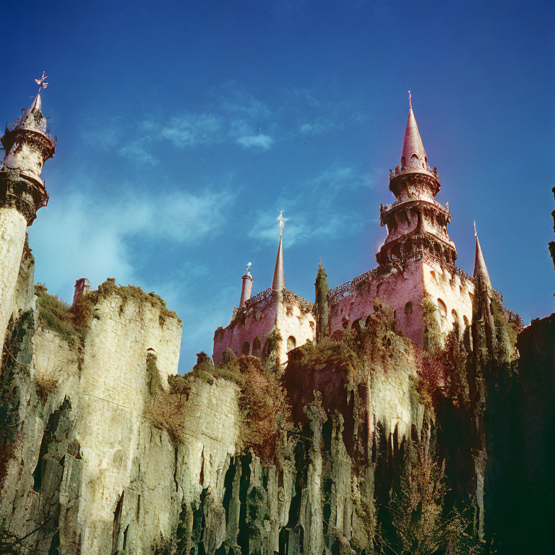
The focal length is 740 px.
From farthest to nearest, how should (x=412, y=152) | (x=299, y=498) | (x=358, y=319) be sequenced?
(x=412, y=152) > (x=358, y=319) > (x=299, y=498)

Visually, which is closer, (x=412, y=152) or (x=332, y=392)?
(x=332, y=392)

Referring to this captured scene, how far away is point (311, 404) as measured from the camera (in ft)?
123

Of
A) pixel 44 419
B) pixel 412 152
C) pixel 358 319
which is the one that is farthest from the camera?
pixel 412 152

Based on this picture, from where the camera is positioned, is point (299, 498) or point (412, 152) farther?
point (412, 152)

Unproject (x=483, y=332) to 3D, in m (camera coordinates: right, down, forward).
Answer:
(11.21, 3.00, 40.31)

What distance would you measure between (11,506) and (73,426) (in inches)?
170

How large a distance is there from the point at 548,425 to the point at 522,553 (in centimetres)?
590

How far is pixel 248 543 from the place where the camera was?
31203mm

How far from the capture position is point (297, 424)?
37.5 metres

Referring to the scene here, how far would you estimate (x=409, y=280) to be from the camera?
48312 mm

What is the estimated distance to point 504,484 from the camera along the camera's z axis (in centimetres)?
3447

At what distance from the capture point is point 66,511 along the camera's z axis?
26828 mm

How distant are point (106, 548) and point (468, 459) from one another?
17.7 metres

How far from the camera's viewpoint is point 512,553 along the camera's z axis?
32344 mm

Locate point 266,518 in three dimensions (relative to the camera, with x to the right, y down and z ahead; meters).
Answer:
(-0.49, 10.48, 32.25)

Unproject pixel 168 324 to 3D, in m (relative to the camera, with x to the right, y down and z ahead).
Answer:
(-5.26, 2.29, 35.88)

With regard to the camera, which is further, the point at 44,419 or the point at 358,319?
the point at 358,319

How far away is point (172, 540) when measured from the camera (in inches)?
1188

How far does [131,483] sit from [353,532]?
10.3 meters

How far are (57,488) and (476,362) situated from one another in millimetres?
22277

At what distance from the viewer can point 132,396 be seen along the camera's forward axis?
3216cm

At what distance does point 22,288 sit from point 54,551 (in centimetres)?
1037
